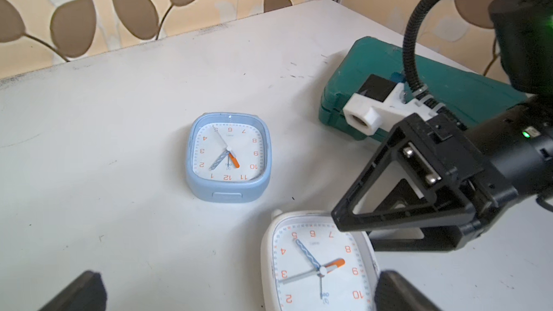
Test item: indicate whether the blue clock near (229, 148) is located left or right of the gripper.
left
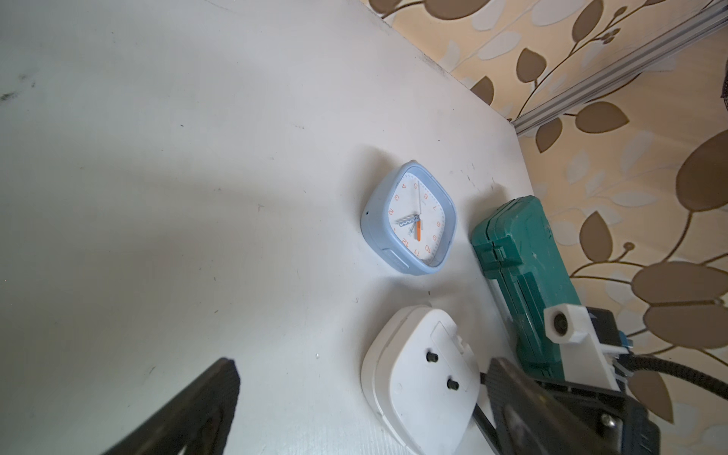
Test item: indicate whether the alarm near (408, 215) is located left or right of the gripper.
right
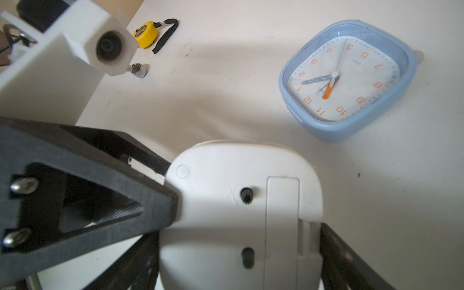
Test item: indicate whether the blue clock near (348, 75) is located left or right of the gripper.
right
